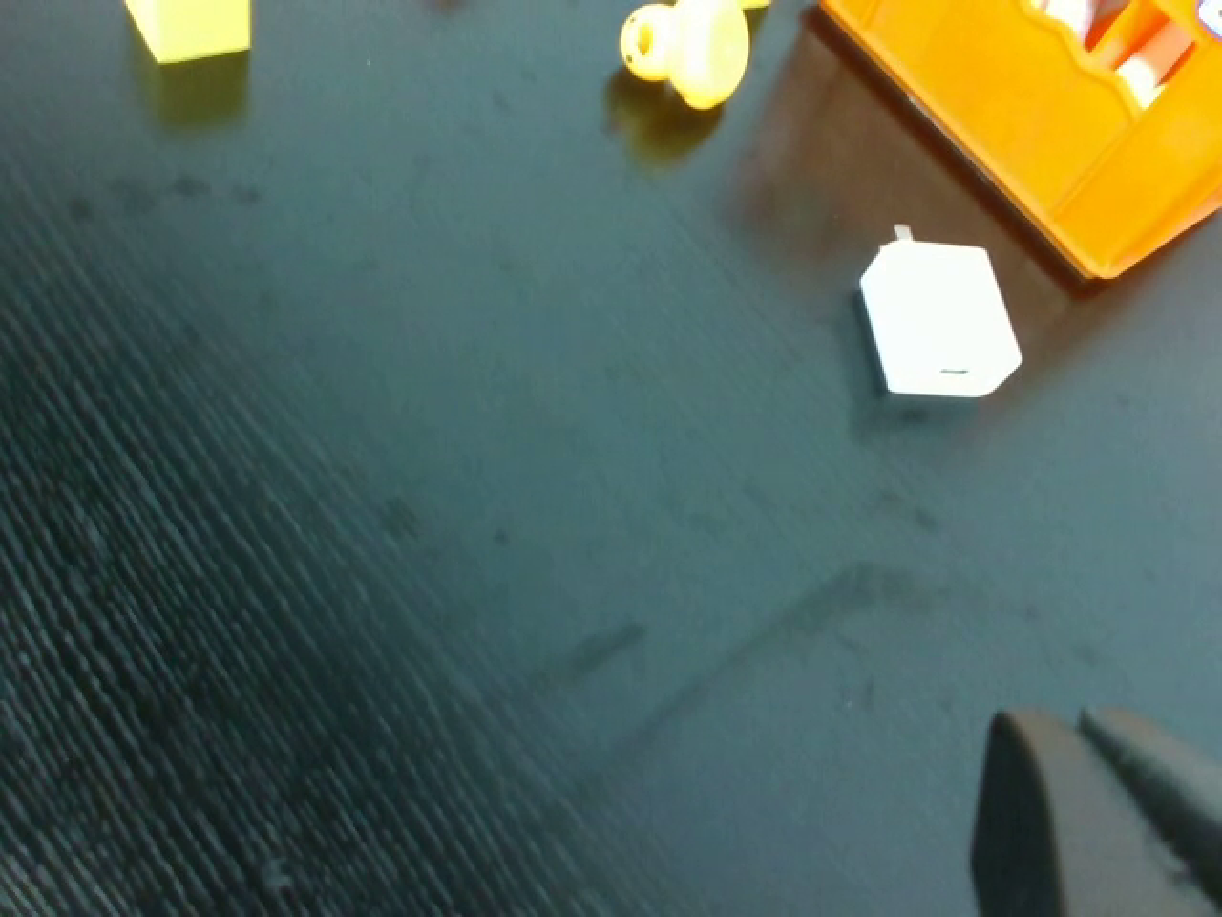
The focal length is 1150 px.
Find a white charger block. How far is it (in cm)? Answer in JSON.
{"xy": [942, 323], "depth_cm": 43.5}
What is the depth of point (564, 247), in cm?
43.4
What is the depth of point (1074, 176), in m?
0.49
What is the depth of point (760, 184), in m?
0.48
